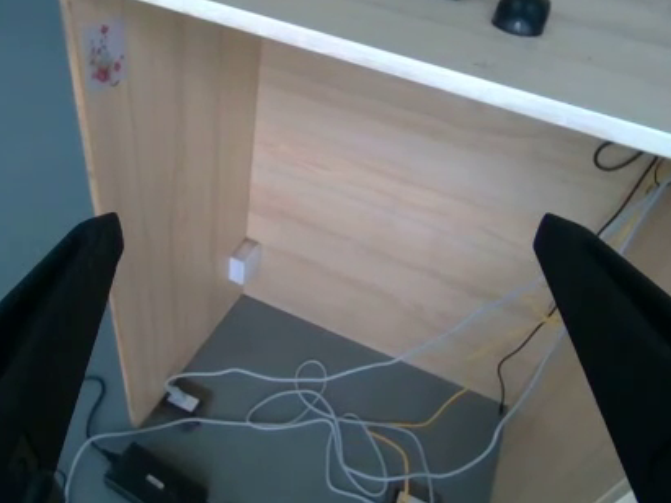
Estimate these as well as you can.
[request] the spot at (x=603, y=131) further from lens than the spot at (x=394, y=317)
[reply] No.
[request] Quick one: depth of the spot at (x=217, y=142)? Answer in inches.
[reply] 37.6 in.
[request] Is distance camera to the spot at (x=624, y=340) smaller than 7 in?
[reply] Yes.
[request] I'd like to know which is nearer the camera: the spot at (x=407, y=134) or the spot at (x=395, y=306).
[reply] The spot at (x=407, y=134).
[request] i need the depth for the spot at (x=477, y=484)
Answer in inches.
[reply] 45.5 in.
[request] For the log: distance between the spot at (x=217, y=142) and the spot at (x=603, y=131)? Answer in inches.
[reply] 26.7 in.
